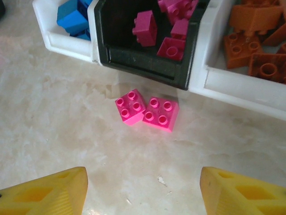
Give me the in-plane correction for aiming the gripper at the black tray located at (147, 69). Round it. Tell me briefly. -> Approximately 0 cm right and 3 cm up.
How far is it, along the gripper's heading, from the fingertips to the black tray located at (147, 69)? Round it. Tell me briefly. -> Around 13 cm forward.
